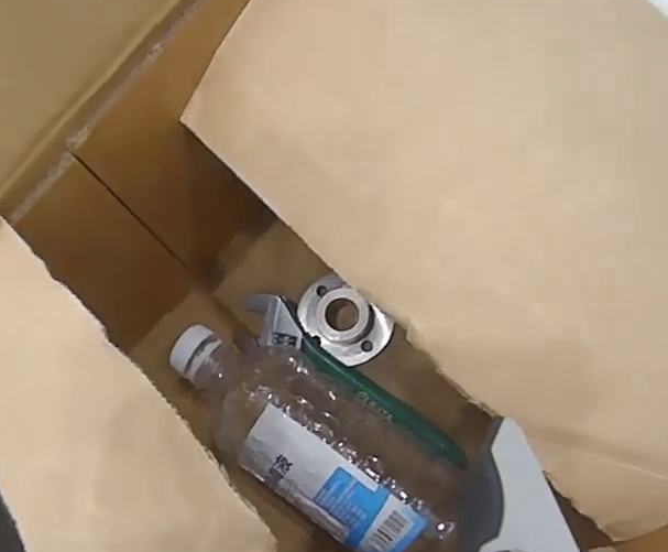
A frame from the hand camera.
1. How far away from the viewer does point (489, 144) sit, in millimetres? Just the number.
194
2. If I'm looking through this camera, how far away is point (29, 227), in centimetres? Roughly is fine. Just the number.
19
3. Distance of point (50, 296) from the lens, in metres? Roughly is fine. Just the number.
0.17
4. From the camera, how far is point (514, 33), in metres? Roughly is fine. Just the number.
0.20
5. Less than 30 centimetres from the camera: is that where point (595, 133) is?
yes
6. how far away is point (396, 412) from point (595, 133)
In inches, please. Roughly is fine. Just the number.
7
